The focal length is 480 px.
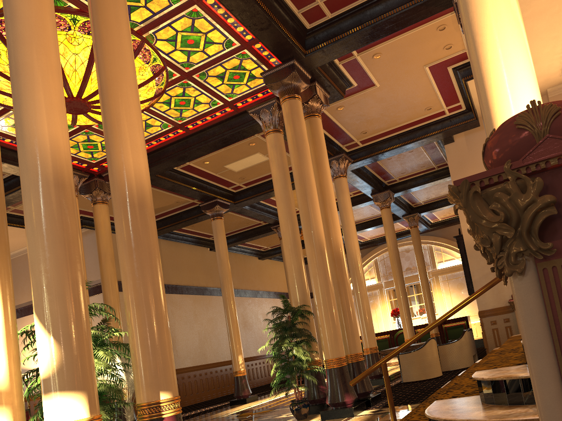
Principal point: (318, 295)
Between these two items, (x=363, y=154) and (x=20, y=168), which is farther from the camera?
(x=363, y=154)

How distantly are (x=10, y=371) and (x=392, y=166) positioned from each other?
12692mm

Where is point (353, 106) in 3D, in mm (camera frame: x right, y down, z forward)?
(699, -4152, 10450)

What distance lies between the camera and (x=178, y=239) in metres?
17.5

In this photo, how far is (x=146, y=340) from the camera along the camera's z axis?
4.02m

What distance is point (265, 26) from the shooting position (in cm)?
701

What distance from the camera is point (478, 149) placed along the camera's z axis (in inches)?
491

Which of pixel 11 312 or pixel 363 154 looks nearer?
pixel 11 312

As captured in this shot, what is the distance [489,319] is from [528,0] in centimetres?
702

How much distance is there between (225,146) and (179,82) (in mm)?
2307

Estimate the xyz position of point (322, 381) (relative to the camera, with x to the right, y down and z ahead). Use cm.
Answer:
(9, 156, 863)

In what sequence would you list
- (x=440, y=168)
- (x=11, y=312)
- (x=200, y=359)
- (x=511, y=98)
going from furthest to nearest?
(x=200, y=359)
(x=440, y=168)
(x=11, y=312)
(x=511, y=98)

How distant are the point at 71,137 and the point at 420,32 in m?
7.01

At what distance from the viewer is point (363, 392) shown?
8.15 metres

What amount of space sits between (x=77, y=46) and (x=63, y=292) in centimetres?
507

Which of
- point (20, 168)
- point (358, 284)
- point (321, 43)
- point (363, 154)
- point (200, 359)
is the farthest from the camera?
point (200, 359)

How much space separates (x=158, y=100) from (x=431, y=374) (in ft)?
25.9

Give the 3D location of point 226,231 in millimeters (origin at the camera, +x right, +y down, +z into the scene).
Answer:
(-3563, -2460, 18372)

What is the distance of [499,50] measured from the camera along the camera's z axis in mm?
2884

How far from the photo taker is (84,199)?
42.3ft

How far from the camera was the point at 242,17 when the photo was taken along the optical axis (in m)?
6.74

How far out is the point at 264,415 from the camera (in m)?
9.60

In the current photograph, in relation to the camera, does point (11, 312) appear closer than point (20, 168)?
No
